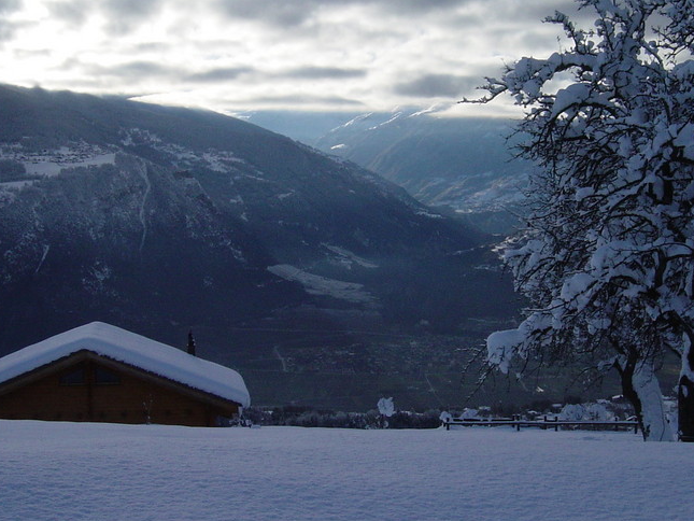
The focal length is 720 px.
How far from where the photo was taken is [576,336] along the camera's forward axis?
39.8 ft

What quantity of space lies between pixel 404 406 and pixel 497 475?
48199 mm

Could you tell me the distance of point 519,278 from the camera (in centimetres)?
1341

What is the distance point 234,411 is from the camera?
21244mm

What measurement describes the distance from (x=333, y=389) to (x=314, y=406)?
8092 mm

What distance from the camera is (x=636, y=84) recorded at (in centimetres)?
1088

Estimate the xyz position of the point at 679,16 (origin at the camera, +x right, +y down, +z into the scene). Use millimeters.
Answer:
(5033, -3686, 10635)

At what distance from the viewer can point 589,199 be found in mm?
10928

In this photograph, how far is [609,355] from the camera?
16950 mm

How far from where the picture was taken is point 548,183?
1418 cm

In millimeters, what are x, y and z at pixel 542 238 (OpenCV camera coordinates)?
(3643, -409, 13208)

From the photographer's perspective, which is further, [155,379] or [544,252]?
[155,379]

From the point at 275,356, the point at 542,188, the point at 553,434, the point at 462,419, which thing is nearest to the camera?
the point at 553,434

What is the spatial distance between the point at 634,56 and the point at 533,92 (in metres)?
1.71

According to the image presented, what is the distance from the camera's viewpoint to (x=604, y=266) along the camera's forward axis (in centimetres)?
997

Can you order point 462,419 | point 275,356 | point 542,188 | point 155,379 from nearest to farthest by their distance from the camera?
1. point 542,188
2. point 155,379
3. point 462,419
4. point 275,356

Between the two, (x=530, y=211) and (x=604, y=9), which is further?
(x=530, y=211)

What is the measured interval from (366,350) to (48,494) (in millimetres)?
76016

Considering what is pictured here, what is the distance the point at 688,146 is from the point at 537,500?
6.43 meters

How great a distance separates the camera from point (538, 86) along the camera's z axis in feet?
36.4

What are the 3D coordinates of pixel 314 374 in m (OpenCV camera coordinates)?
(-2.96, 10.56, 67.08)

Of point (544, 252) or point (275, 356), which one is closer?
point (544, 252)

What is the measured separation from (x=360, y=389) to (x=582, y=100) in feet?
172
